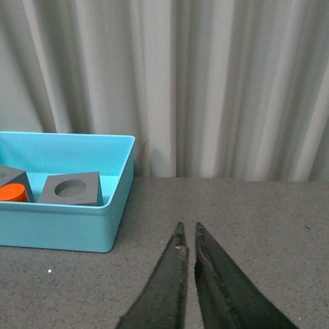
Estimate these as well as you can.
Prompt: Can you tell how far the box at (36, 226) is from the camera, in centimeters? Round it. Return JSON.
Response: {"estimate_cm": 40}

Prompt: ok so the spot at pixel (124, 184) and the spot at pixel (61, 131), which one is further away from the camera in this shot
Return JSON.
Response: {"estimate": "spot at pixel (61, 131)"}

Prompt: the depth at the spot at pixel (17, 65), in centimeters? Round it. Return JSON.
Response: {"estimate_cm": 53}

